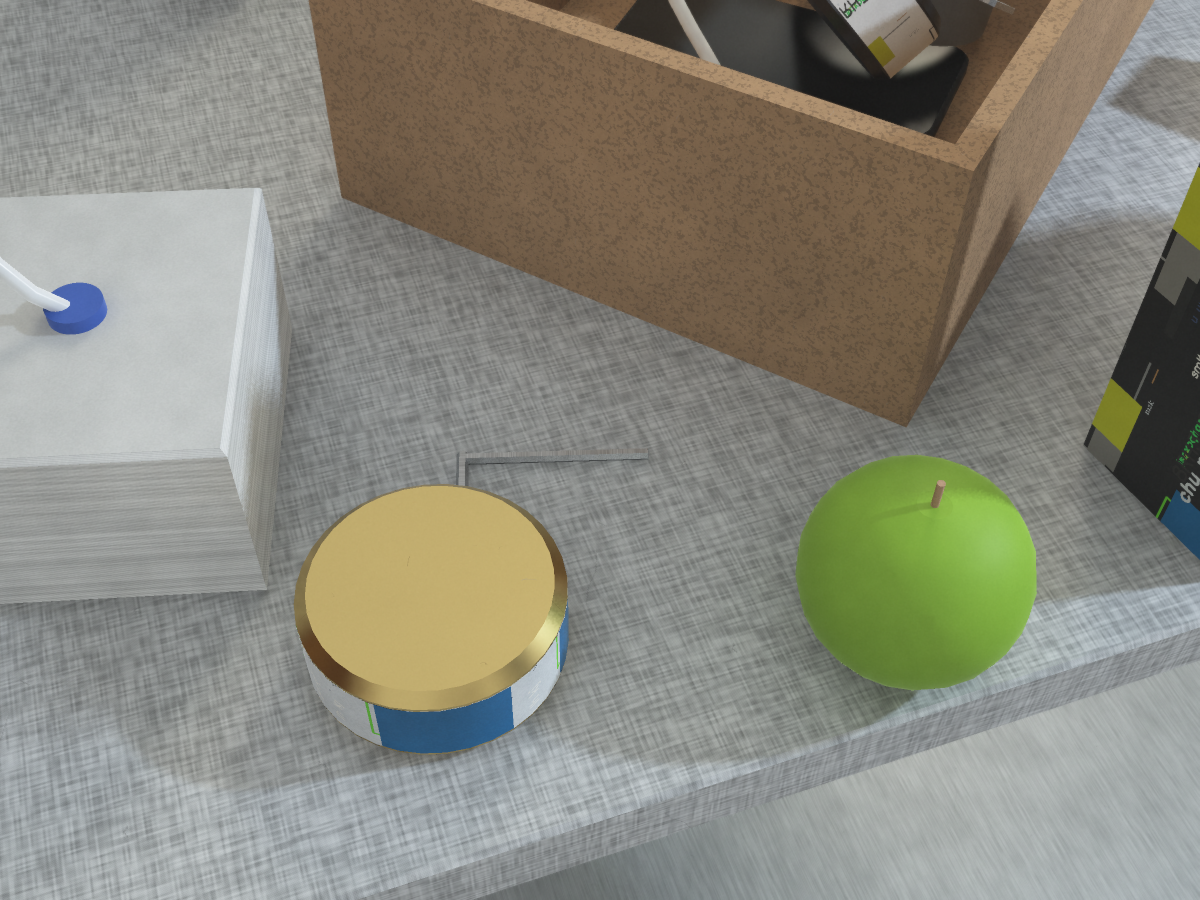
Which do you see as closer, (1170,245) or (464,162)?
(1170,245)

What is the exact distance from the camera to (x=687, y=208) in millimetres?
511

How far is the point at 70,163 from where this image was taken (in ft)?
2.053

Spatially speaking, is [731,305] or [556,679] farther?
[731,305]

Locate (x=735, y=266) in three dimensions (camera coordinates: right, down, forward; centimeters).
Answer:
(4.9, -6.7, 51.9)

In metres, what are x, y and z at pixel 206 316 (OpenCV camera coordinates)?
(-0.127, -0.043, 0.461)

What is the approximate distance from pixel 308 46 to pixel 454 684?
0.387 m

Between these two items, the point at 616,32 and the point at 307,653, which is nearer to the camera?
the point at 307,653

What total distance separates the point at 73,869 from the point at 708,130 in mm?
306

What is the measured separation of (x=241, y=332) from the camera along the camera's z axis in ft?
1.504

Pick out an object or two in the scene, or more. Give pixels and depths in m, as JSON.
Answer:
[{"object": "can", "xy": [433, 618], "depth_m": 0.432}]

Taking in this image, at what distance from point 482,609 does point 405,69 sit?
0.222 m

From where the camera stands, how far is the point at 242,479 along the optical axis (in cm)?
44.6

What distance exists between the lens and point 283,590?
480mm

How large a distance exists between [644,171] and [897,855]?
3.236 ft

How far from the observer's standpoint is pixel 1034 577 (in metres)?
0.428

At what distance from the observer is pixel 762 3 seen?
69.1 centimetres

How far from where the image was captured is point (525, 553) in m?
0.448
